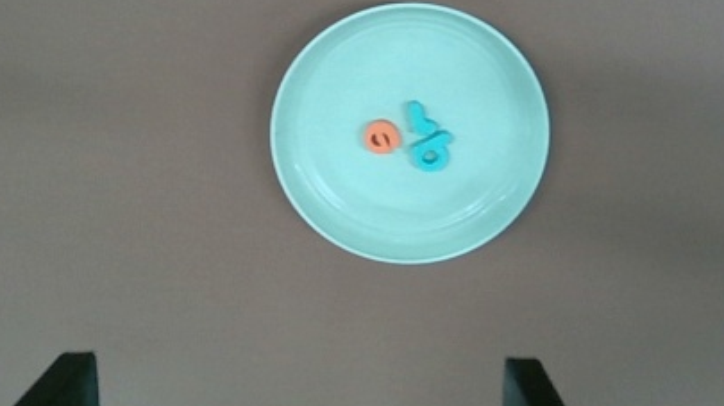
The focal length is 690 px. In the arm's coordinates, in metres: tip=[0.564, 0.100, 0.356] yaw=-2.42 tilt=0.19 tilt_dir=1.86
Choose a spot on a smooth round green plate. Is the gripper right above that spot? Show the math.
Smooth round green plate: at (390, 56)
Going straight down, the gripper lands at: (372, 63)
Gap right in the image ≈ 0.013 m
Gap up in the image ≈ 0.004 m
Image right, in the arm's axes = (cos(yaw), sin(yaw)) = (cos(-2.42), sin(-2.42)) = (-0.751, -0.661)
Image up, in the arm's axes = (-sin(yaw), cos(yaw)) = (0.661, -0.751)
Move = gap right × image right + gap up × image up = 0.013 × (-0.751, -0.661) + 0.004 × (0.661, -0.751) = (-0.007, -0.012) m
Goal = tip + move = (0.564, 0.100) + (-0.007, -0.012) = (0.557, 0.088) m
Length of the move = √((-0.007)² + (-0.012)²) = 0.014 m
Lined up (within 0.02 m)? 0.014 < 0.02, so yes
